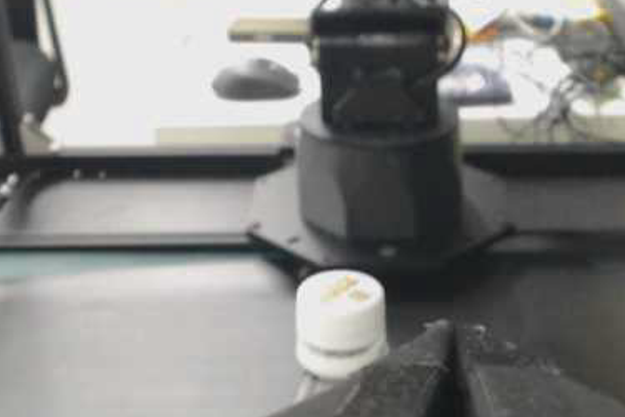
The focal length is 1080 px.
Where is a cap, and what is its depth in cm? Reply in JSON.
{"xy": [340, 321], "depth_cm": 37.7}
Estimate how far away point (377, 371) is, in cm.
12.8
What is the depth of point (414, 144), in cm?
80.1
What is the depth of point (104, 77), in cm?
359.9
